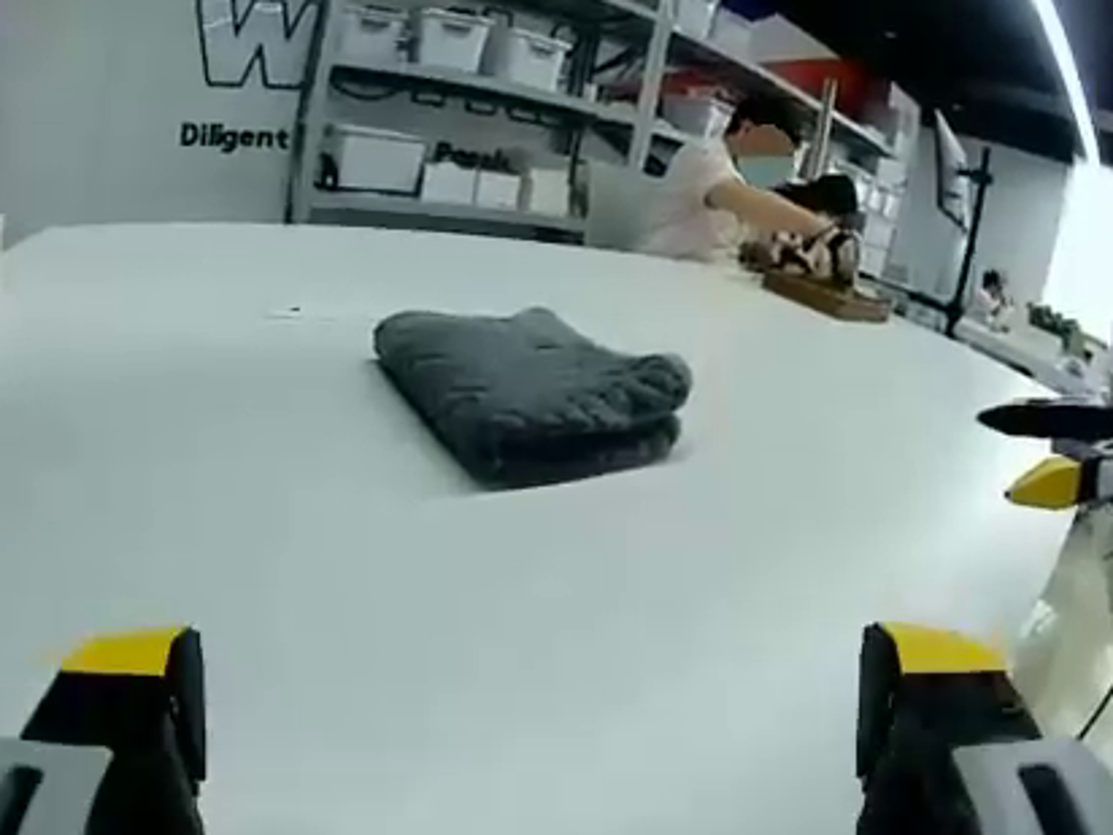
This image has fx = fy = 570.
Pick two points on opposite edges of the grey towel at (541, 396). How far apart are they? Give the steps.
True size ≈ 19.0 cm
Edges: (410, 399), (688, 393)
Apparent size = √((688 - 410)² + (399 - 393)²) = 278 px
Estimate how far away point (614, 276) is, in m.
1.06
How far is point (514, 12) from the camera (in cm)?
261.2
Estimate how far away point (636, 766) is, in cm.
16.6
